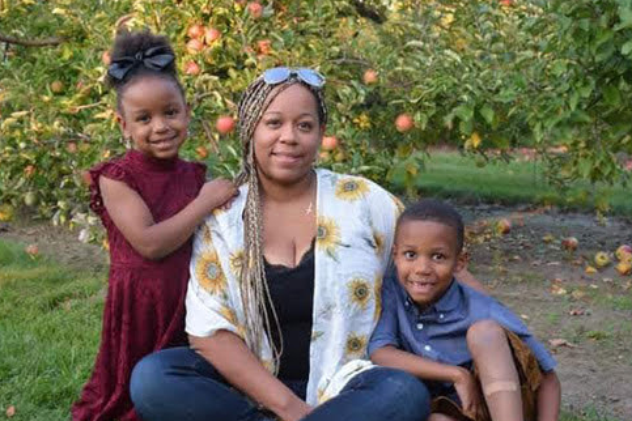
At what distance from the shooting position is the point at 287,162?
2.84 meters

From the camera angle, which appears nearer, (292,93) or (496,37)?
(292,93)

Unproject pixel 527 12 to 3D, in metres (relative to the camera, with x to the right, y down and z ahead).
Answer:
(1.03, -0.97, 4.79)

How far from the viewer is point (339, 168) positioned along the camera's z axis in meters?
4.57

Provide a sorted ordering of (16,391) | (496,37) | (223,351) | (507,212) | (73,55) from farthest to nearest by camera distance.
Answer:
(507,212), (73,55), (496,37), (16,391), (223,351)

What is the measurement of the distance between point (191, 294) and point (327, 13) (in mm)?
2339

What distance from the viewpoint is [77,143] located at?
5.13 meters

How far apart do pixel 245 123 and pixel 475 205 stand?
5.39 meters

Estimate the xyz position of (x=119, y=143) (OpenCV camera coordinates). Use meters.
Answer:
(-0.95, -0.33, 4.77)

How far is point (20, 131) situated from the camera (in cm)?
500

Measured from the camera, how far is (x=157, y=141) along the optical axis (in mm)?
3017

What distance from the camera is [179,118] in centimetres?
305

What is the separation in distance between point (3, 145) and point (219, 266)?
101 inches

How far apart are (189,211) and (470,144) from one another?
2455mm

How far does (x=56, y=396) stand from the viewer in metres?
3.55

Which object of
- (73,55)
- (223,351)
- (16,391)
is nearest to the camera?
(223,351)

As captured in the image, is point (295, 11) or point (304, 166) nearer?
point (304, 166)

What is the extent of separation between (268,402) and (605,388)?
58.2 inches

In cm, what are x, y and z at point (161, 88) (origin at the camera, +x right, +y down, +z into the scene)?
(-47, -37, 298)

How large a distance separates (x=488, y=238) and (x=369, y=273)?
12.5 ft

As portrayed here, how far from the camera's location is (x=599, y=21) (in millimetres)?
3857

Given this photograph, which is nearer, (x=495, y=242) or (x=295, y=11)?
(x=295, y=11)

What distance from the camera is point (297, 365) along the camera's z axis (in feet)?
9.62
